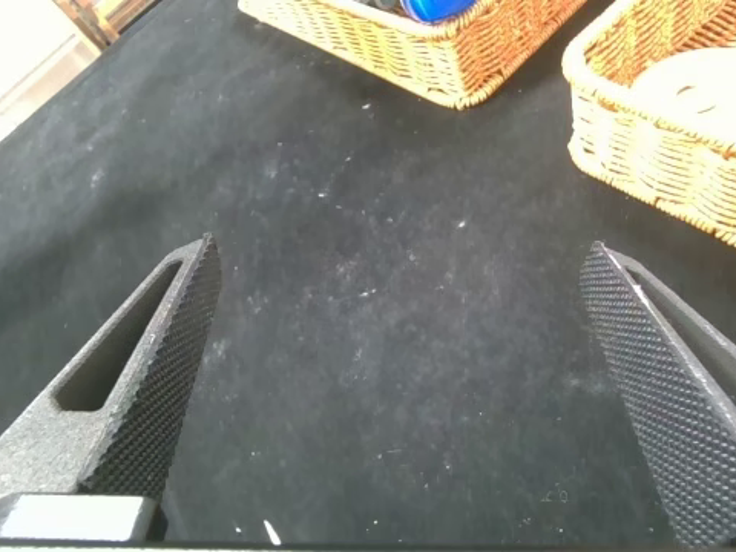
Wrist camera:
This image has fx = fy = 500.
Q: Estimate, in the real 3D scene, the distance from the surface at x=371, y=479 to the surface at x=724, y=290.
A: about 19.5 cm
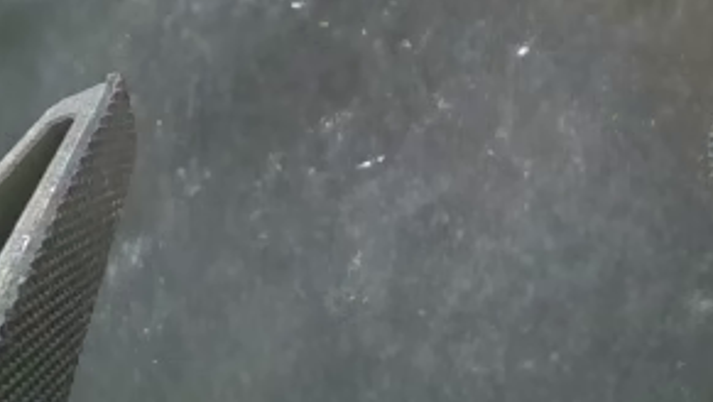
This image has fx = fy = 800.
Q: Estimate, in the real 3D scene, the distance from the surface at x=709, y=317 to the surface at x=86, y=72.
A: about 31.6 cm
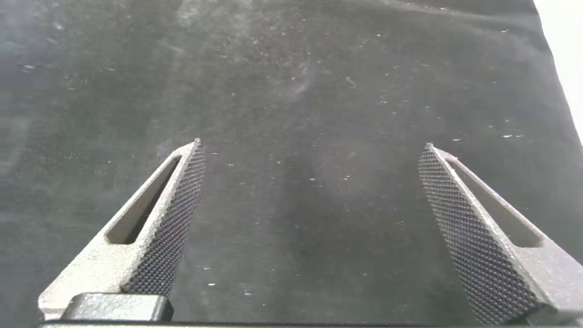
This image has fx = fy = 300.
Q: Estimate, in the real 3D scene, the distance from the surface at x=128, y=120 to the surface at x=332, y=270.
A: about 17.9 cm
